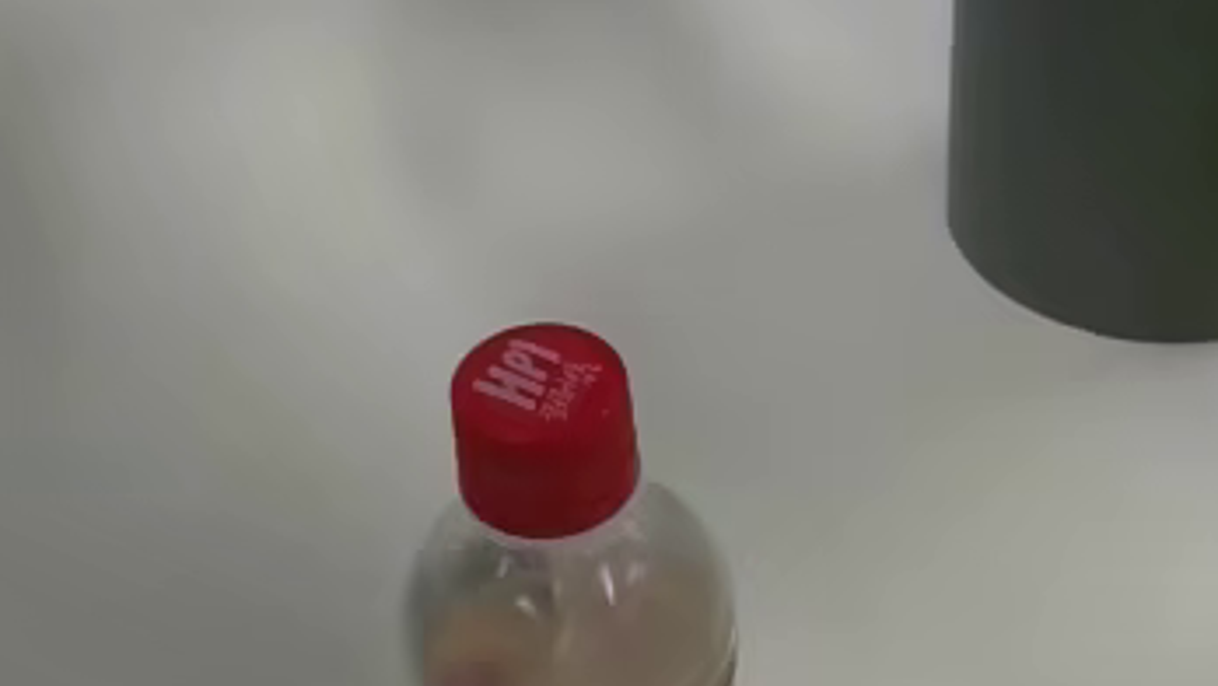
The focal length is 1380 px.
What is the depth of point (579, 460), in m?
0.222
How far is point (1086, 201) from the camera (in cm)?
48.7
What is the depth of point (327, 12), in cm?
73.8
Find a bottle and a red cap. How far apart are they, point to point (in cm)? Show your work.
Bottle: pixel (575, 659), depth ≈ 24.7 cm
Red cap: pixel (537, 428), depth ≈ 22.0 cm
Offset in the image plane ≈ 4.0 cm
Depth offset = 24.7 − 22.0 = 2.7 cm
Straight-line distance = √(offset in the image plane² + depth offset²) = √(4.0² + 2.7²) = 4.8 cm
